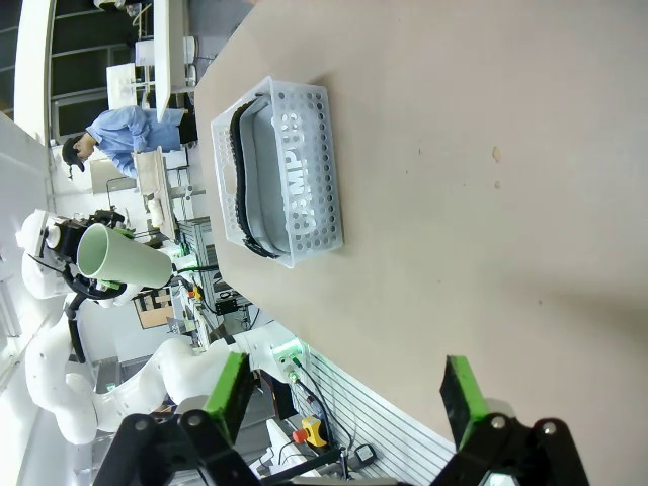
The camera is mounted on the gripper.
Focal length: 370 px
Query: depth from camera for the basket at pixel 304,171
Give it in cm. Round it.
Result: approx. 40 centimetres
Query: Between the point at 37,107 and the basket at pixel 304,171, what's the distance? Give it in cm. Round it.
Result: approx. 584 centimetres
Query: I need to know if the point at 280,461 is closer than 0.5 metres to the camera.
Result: no
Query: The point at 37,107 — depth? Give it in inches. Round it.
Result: approx. 155 inches
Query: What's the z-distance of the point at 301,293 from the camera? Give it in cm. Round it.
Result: approx. 59 centimetres
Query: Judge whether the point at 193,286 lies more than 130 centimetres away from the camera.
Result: yes
